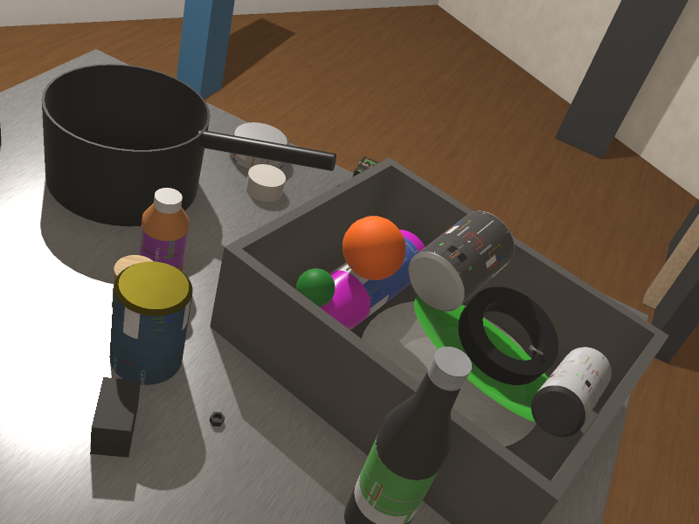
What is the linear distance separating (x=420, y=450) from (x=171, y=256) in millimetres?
401

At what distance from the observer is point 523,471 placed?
26.29 inches

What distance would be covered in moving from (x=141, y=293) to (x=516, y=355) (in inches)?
17.57

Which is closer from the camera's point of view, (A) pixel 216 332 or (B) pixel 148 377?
(B) pixel 148 377

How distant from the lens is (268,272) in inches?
30.68

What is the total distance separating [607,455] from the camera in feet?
2.846

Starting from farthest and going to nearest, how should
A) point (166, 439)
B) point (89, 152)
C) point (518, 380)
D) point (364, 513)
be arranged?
point (89, 152), point (518, 380), point (166, 439), point (364, 513)

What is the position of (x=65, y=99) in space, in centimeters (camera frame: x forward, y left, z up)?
(99.3, 36.7, 20.9)

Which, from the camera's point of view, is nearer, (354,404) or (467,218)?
(354,404)

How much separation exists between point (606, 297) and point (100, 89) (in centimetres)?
69.8

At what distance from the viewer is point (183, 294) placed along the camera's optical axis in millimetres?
741

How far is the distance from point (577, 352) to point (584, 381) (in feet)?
0.236

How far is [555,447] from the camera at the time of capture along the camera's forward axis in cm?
85.3

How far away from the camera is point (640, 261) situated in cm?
270.1

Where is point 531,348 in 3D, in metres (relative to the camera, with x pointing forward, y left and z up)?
(0.853, -0.202, -0.095)

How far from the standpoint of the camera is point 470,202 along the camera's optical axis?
107.16 inches

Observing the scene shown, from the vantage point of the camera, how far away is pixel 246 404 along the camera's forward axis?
799 millimetres
